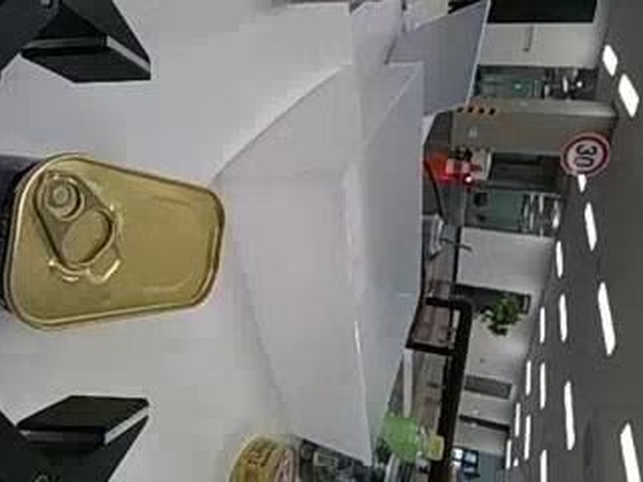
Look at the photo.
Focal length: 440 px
| the can seen at (119,244) breadth | 54 millimeters |
| lens-to-can seen at (119,244) distance | 158 millimeters |
